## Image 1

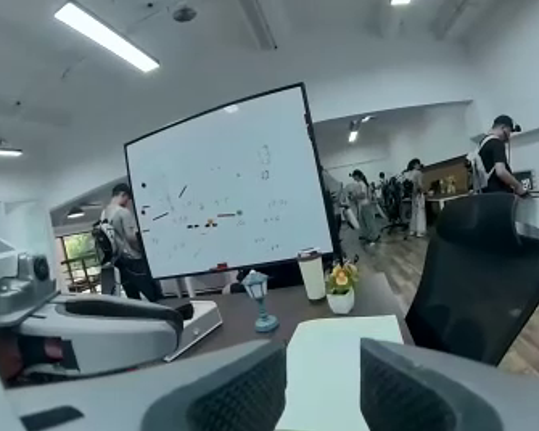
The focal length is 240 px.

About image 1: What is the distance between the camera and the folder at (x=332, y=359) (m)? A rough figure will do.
0.4 metres
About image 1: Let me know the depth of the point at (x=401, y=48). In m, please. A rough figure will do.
2.7 metres
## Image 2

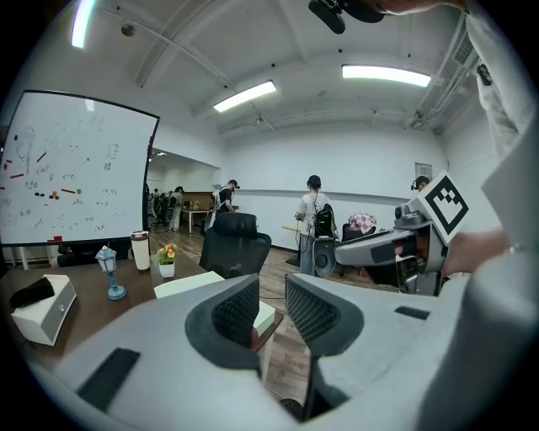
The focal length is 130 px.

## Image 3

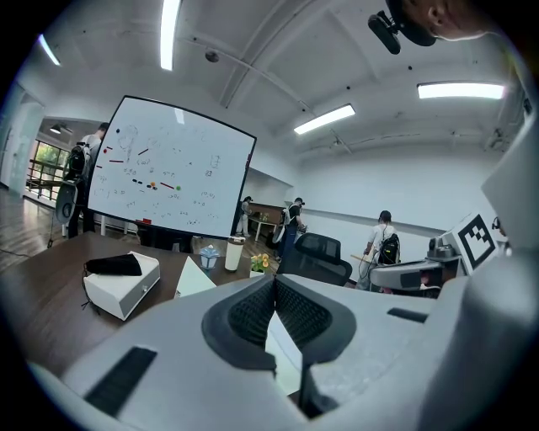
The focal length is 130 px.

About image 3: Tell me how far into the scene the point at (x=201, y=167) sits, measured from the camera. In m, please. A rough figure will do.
0.8 metres
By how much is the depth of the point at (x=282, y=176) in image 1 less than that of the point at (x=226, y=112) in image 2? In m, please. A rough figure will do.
1.4 metres
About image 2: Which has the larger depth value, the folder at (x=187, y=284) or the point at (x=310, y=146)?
the point at (x=310, y=146)
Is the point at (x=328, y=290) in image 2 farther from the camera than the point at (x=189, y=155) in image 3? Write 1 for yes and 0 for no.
0
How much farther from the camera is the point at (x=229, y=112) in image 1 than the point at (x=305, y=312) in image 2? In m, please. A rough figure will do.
1.2 metres
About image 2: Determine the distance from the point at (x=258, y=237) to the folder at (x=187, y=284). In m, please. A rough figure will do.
0.5 metres
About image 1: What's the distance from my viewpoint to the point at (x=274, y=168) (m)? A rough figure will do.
1.2 metres
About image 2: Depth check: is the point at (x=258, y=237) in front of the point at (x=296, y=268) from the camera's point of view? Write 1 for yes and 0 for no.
1
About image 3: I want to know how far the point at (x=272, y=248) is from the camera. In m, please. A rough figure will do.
3.7 metres
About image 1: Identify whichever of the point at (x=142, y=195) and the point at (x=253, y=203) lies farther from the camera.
the point at (x=142, y=195)
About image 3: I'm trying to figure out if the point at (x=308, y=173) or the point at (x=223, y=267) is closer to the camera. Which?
the point at (x=223, y=267)
